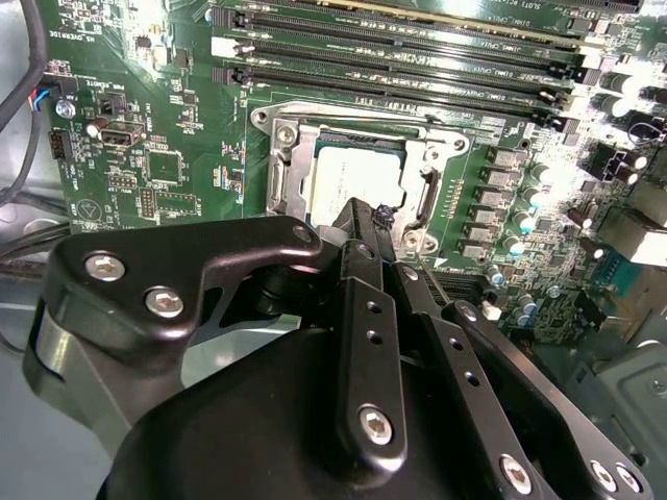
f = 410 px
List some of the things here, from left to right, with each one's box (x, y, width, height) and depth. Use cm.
- black cable: [0, 0, 48, 131], 15.5 cm
- black cable: [0, 109, 43, 98], 15.6 cm
- black cable: [0, 223, 70, 37], 22.7 cm
- black cable: [11, 192, 57, 25], 22.1 cm
- green motherboard: [40, 0, 627, 343], 19.6 cm
- cylindrical capacitor: [85, 117, 24, 22], 17.8 cm
- cylindrical capacitor: [486, 265, 19, 20], 22.7 cm
- cylindrical capacitor: [503, 235, 22, 21], 21.7 cm
- cylindrical capacitor: [513, 210, 23, 24], 21.0 cm
- cylindrical capacitor: [513, 308, 17, 19], 24.2 cm
- cylindrical capacitor: [518, 294, 20, 22], 23.8 cm
- cylindrical capacitor: [522, 188, 24, 20], 20.3 cm
- cylindrical capacitor: [532, 164, 21, 20], 19.7 cm
- cylindrical capacitor: [567, 208, 25, 21], 21.1 cm
- cylindrical capacitor: [578, 238, 28, 22], 21.6 cm
- cylindrical capacitor: [601, 95, 32, 23], 18.2 cm
- cylindrical capacitor: [610, 74, 32, 22], 17.7 cm
- cylindrical capacitor: [615, 167, 24, 18], 19.4 cm
- cylindrical capacitor: [623, 151, 25, 19], 19.1 cm
- cylindrical capacitor: [643, 88, 24, 17], 18.5 cm

